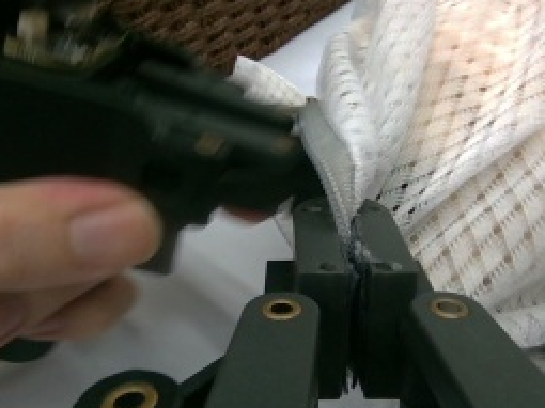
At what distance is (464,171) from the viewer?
0.417ft

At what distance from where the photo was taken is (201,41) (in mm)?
330

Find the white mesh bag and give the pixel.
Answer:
(543,148)

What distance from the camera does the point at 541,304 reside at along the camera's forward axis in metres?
0.138

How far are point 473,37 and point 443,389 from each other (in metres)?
0.118

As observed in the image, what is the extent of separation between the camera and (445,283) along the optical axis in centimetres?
12.3

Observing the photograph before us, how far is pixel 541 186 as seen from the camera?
126 millimetres

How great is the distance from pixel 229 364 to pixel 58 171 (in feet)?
0.152

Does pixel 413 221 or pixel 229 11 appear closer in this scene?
pixel 413 221

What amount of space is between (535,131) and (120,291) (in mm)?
132

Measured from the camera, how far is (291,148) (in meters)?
0.126

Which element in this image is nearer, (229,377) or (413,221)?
(229,377)

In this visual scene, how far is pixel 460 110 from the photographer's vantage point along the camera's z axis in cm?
13.5

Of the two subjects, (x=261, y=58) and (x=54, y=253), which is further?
(x=261, y=58)

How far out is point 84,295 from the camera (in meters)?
0.130

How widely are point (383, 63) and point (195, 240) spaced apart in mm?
134

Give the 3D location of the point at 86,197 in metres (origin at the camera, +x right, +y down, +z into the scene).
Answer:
(-0.032, -0.001, 0.082)

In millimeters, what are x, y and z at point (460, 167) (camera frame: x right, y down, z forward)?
(53, -10, 128)
